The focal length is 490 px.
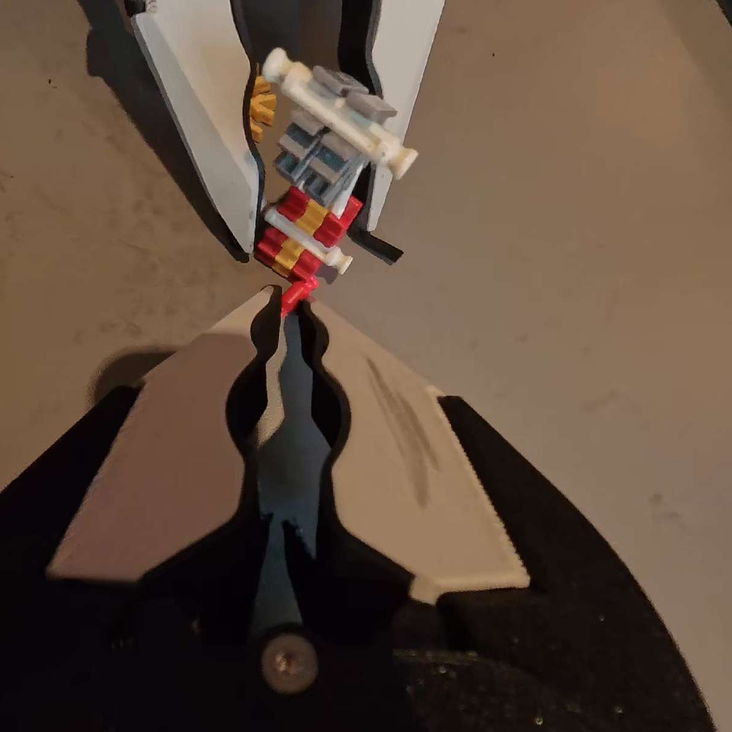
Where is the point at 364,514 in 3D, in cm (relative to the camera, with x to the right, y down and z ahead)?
(-0.1, 2.2, 7.4)

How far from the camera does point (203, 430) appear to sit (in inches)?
3.27

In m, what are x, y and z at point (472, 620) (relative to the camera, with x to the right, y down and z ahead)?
(0.012, 0.031, 0.063)

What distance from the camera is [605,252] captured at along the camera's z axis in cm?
18.0

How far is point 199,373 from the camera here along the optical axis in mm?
96

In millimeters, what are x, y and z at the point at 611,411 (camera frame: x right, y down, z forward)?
(74, 14, 168)

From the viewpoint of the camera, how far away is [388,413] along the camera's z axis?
93 millimetres

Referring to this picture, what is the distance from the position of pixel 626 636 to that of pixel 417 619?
2.5 centimetres

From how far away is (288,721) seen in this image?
0.048 m

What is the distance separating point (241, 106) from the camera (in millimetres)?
116

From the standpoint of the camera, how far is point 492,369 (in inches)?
6.43

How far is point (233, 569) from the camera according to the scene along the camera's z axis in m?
0.070

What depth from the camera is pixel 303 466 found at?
14.5cm
